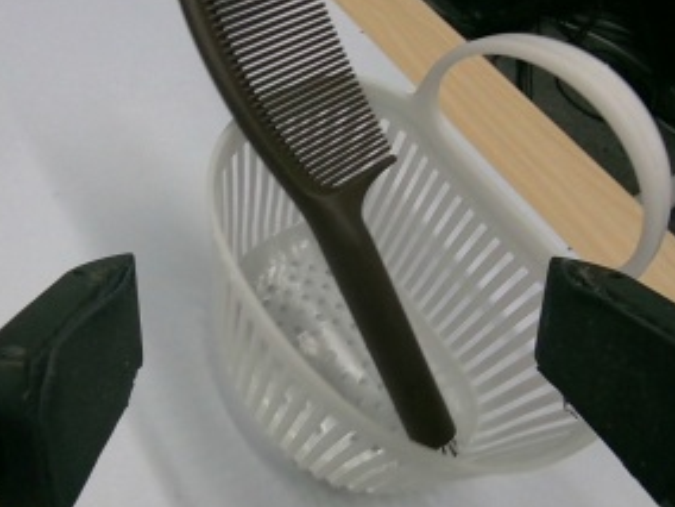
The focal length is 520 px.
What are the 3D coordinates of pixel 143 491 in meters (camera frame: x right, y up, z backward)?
(-0.072, -0.088, -0.186)

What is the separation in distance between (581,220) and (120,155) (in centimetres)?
27.5

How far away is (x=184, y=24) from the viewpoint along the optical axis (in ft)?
1.073

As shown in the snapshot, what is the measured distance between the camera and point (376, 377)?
224 mm

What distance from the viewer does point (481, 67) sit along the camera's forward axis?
0.394 m

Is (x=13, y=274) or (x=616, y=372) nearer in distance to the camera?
(x=616, y=372)

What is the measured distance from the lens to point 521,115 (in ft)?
1.243

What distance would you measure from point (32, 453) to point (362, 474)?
12.9cm

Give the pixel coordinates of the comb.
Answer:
[305, 98]

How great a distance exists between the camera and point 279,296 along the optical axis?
0.235m

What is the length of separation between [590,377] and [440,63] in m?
0.112

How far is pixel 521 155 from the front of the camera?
0.347m

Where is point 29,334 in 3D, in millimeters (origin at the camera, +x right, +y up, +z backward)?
(-40, -11, -65)

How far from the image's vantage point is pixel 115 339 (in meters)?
0.080

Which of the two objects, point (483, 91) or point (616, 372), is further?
point (483, 91)

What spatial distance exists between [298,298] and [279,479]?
77 millimetres

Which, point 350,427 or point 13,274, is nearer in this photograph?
point 350,427

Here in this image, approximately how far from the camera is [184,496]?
7.40 inches
